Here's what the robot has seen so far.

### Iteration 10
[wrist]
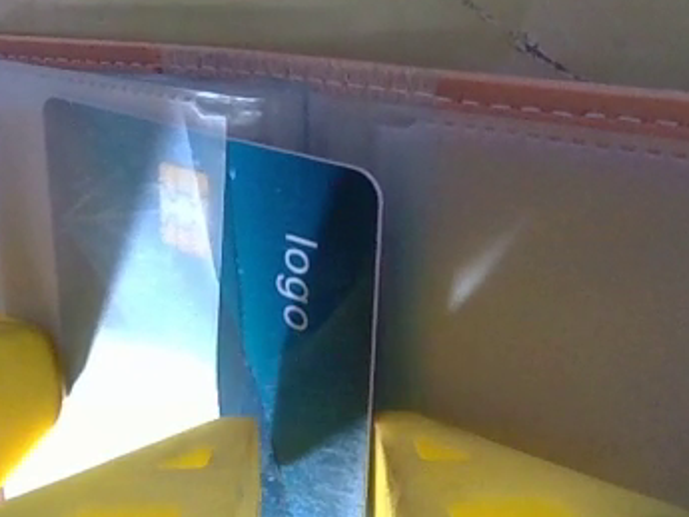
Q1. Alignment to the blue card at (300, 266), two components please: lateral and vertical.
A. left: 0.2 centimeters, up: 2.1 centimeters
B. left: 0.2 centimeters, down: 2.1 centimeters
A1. A

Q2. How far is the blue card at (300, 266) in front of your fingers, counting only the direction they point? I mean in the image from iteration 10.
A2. 0.7 centimeters


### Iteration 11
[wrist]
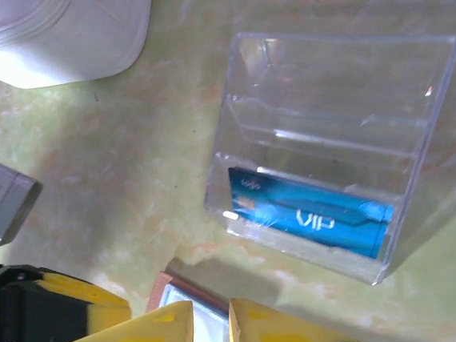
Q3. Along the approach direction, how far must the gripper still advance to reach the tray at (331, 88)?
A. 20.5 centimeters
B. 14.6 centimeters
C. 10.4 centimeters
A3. B


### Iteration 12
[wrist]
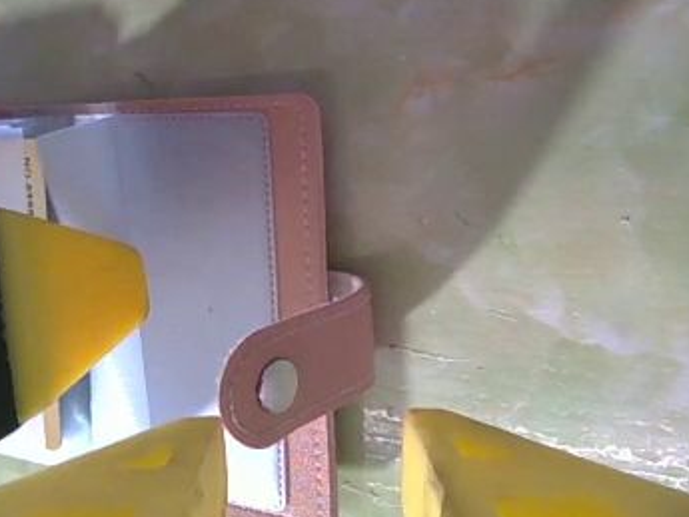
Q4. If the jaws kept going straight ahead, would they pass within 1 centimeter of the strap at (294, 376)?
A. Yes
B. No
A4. B

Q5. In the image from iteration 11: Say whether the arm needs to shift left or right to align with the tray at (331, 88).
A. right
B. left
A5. A

